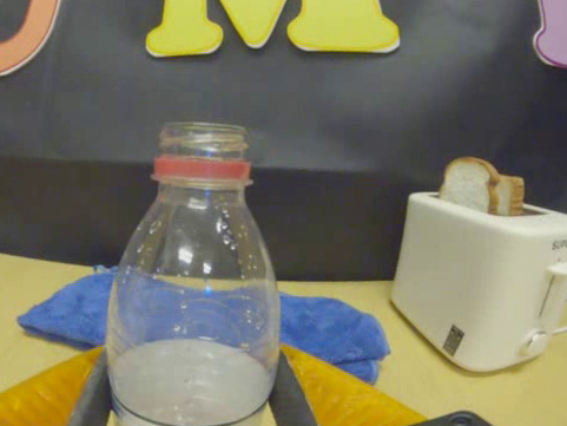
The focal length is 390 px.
1. Distance of the surface at column 257, row 15 relative to the white toaster at column 488, row 284? (Unit: centimetres)
47
2. How far does the surface at column 166, row 87 lie from the point of view of this shot? (Unit: centimetres)
50
3. So how far is the surface at column 437, row 273 from the surface at column 429, row 325? (Unit: centimetres)
7
4. Camera-to-white toaster at column 488, row 284 range? (Unit: centimetres)
31
